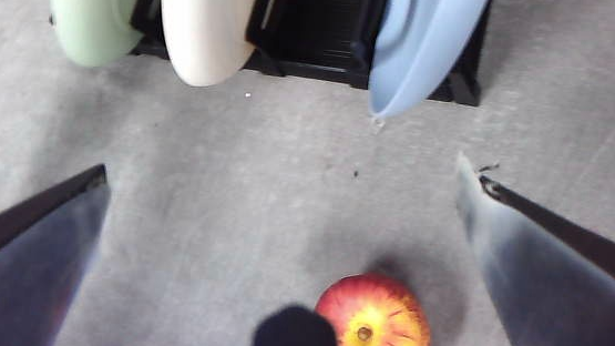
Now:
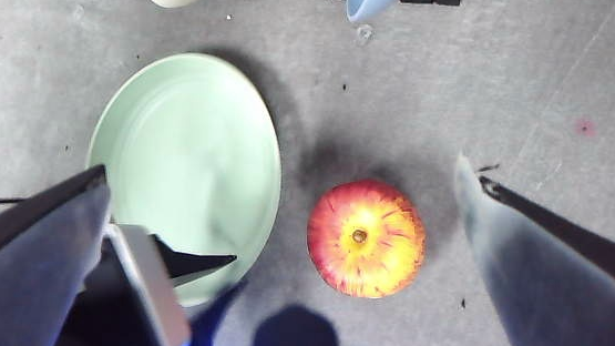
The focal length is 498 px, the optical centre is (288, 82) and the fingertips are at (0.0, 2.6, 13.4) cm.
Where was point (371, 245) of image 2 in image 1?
[375, 344]
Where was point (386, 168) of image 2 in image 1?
[394, 261]
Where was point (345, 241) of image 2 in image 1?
[349, 338]
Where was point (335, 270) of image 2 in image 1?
out of view
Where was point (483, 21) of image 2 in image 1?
[494, 122]
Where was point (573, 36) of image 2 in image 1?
[582, 145]
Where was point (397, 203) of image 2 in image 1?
[404, 302]
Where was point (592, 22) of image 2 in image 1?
[600, 133]
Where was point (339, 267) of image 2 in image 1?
out of view
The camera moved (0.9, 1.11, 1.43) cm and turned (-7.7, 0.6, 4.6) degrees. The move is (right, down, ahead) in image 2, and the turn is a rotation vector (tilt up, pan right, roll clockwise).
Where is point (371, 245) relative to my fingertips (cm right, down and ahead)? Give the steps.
Match in image 1: (375, 344)
Lens distortion: small, but the shift is too small to rely on once the turn is undone
Depth: about 29.2 cm
Right of the camera = (x - centre x) * depth / focal length = (371 - 288) * 29.2 / 498 = 4.9 cm
Down from the camera = (y - centre y) * depth / focal length = (245 - 82) * 29.2 / 498 = 9.6 cm
From the fingertips = (right, down, depth) - fingertips = (4.9, 9.6, 29.2) - (0.0, 2.6, 13.4) = (4.9, 7.0, 15.8) cm
Between the fingers? no
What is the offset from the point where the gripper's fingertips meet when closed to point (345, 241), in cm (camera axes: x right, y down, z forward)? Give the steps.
Match in image 1: (349, 338)
Lens distortion: small
Corrected for the turn = (349, 338) rotated by (7.7, -0.6, -4.6) degrees = (357, 253)
Disparity in x = 357 - 345 = 12 px
Pixels from centre = 357 - 288 = 69 px
Depth = (focal length * move right - pixels from centre * move ahead) / disparity = (498 * 0.9 - 69 * 1.43) / 12 = (448.2 - 98.67) / 12 = 349.53 / 12 = 29.1 cm
Right of the camera = (x - centre x) * depth / focal length = (345 - 288) * 29.1 / 498 = 3.3 cm
Down from the camera = (y - centre y) * depth / focal length = (241 - 82) * 29.1 / 498 = 9.3 cm
From the fingertips = (right, down, depth) - fingertips = (3.3, 9.3, 29.1) - (0.0, 2.6, 13.4) = (3.3, 6.7, 15.7) cm
Between the fingers? no
